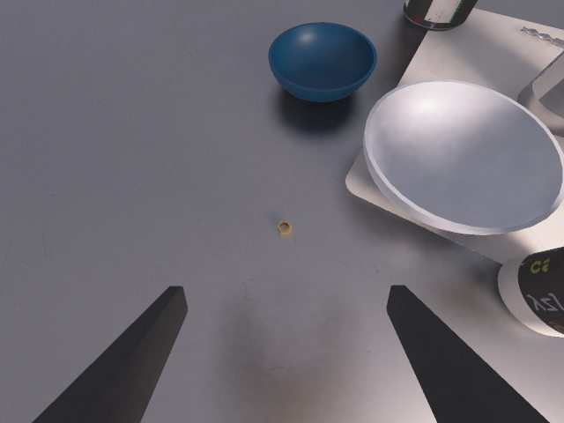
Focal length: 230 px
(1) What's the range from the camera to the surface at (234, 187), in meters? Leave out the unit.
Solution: 0.191
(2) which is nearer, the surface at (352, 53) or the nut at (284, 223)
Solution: nut at (284, 223)
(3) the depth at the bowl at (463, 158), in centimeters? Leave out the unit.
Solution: 19.0
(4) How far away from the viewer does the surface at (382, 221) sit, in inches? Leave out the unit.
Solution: 6.9
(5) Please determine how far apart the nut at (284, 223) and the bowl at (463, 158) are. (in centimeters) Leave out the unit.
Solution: 16.2
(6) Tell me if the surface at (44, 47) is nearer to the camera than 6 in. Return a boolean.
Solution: False
